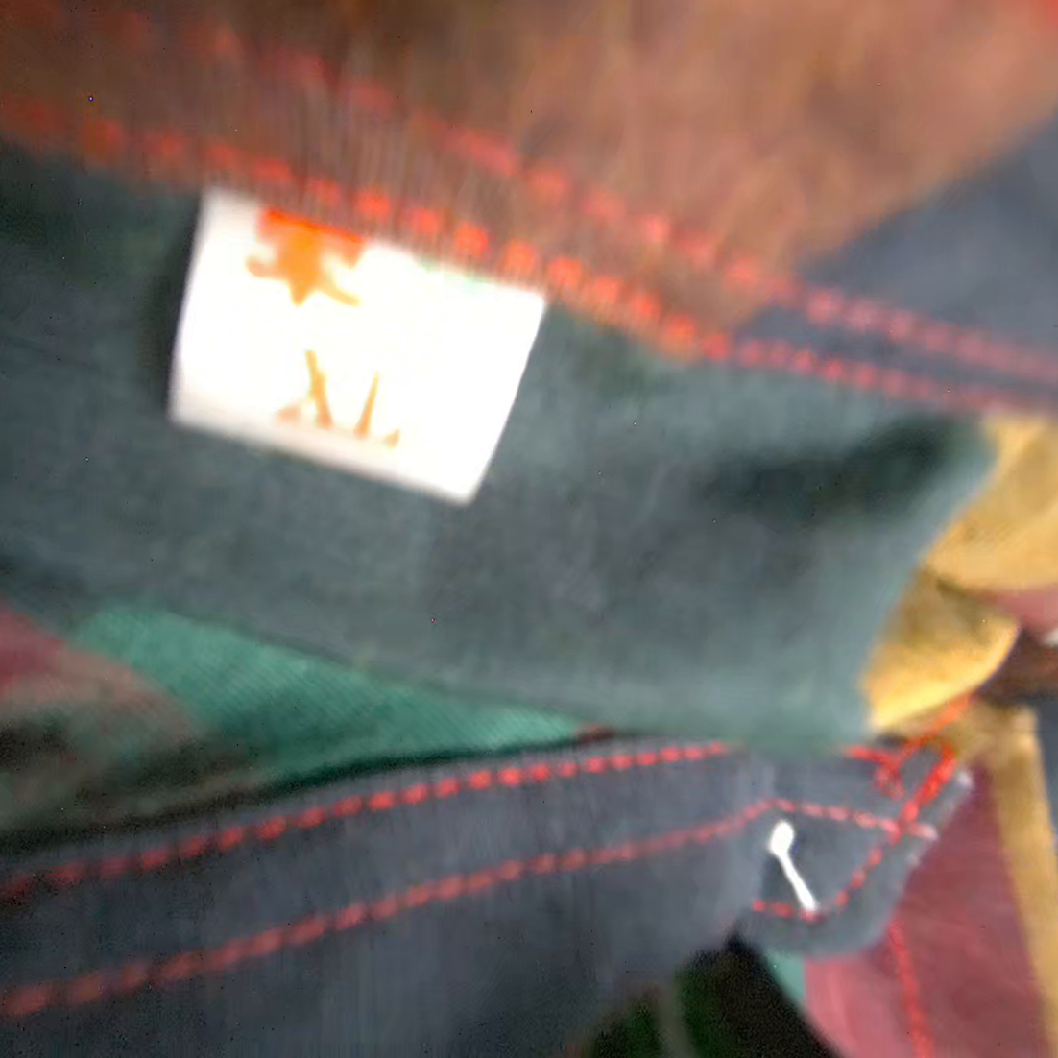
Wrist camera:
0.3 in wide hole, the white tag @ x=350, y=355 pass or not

No

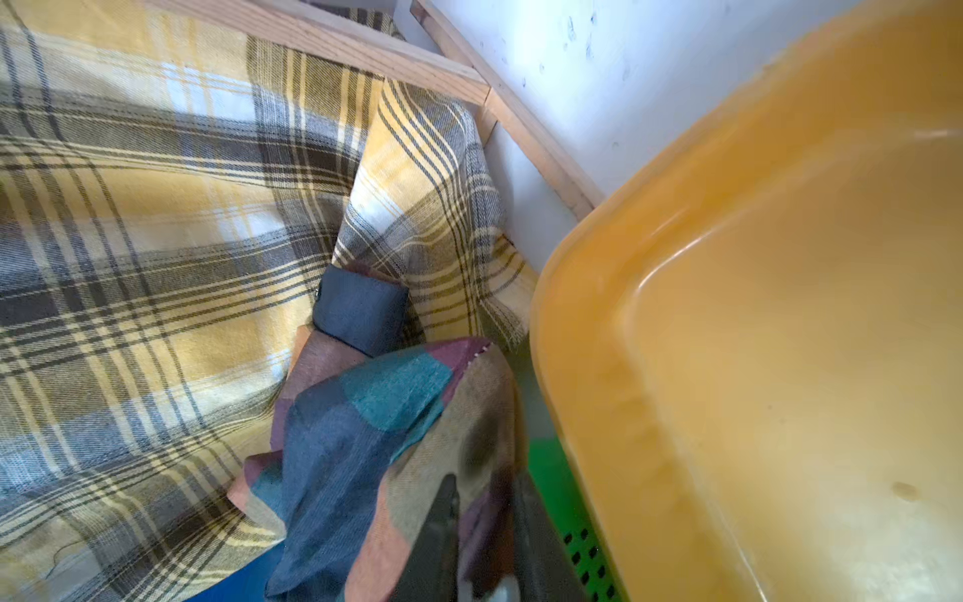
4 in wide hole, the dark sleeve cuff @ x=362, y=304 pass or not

Yes

